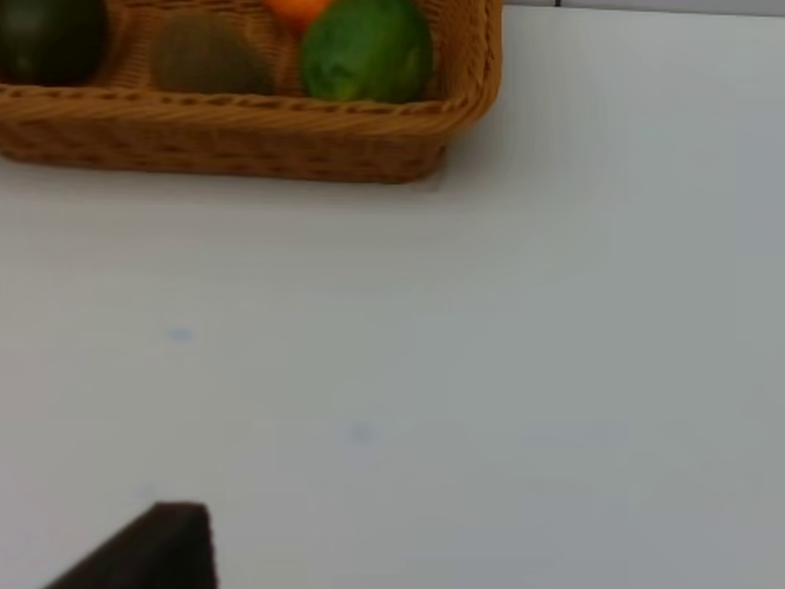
Is the tool tip left of the tan basket at (x=239, y=143)? Yes or no?
=> No
If the hand keeps moving straight where it points, how far until the fingertips are level with the tan basket at (x=239, y=143)? Report lengths in metres.
=> 0.399
